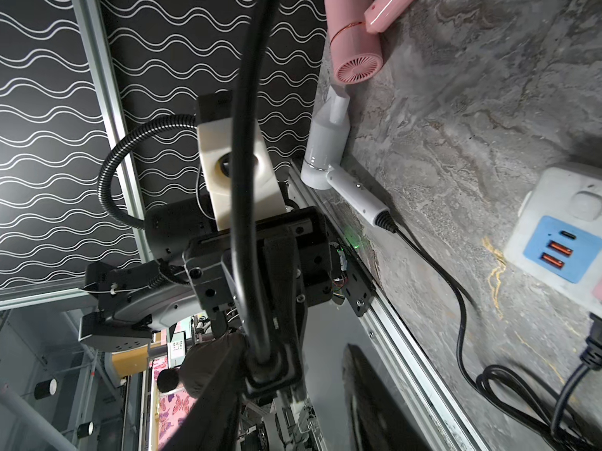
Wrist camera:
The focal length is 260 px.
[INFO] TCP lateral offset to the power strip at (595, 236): right 19 centimeters
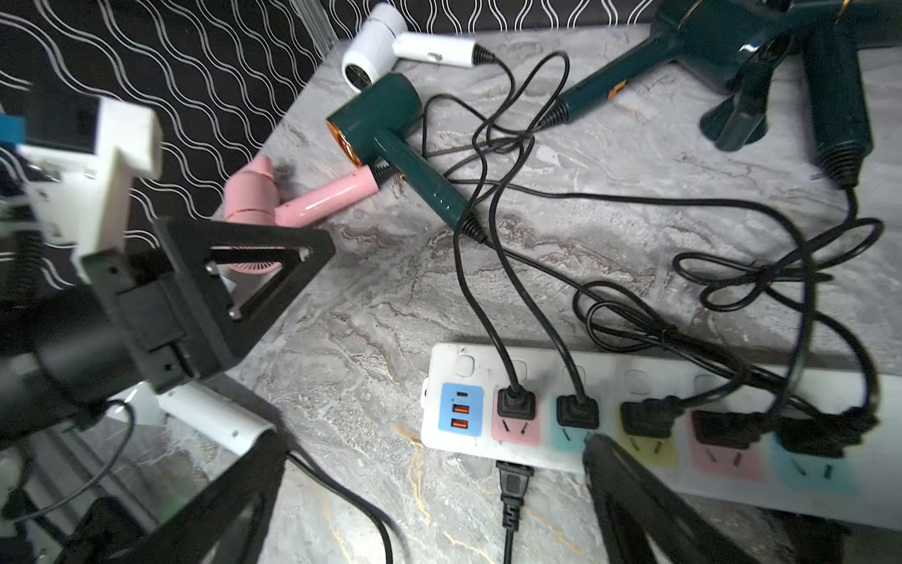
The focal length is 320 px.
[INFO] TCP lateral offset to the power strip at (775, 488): right 20 centimeters
